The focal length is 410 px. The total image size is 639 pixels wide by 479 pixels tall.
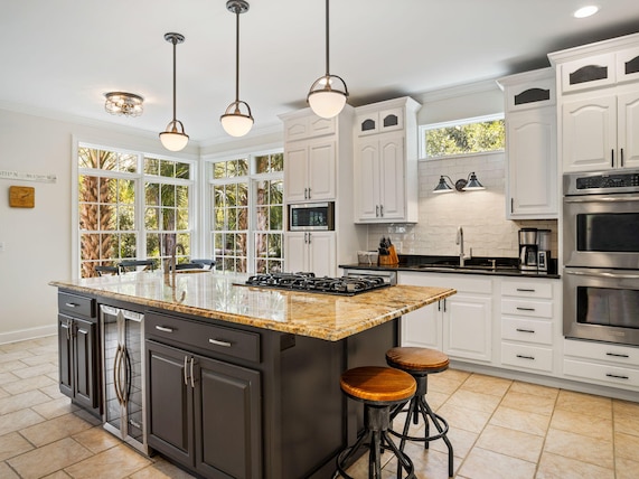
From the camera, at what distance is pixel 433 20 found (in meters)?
3.03

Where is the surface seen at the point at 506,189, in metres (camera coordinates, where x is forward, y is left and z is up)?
(3.78, -1.70, 0.45)

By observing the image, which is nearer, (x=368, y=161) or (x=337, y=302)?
(x=337, y=302)

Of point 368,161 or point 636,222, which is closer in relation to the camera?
point 636,222

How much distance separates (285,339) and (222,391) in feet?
1.34

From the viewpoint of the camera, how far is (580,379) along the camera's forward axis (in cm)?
332

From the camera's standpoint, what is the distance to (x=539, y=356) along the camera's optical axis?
11.4 feet

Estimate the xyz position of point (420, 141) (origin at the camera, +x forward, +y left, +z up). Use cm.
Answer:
(465, -113, 110)

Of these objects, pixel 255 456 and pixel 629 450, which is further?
pixel 629 450

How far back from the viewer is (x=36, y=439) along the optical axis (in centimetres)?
258

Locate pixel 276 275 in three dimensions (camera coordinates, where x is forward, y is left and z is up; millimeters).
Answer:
(2754, 285, -243)

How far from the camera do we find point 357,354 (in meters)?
2.28

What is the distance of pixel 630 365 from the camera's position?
310 centimetres

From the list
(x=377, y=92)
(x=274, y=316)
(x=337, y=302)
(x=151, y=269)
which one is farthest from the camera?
(x=151, y=269)

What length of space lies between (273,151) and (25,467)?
4.71 meters

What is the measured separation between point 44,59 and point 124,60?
0.70 meters

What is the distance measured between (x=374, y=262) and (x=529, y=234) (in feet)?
5.25

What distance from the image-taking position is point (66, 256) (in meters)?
5.24

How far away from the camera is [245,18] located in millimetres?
2965

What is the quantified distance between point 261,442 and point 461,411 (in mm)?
1832

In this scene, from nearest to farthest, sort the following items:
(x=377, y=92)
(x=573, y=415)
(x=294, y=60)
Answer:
(x=573, y=415) < (x=294, y=60) < (x=377, y=92)

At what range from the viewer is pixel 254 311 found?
5.93ft

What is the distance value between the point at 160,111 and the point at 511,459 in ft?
16.6
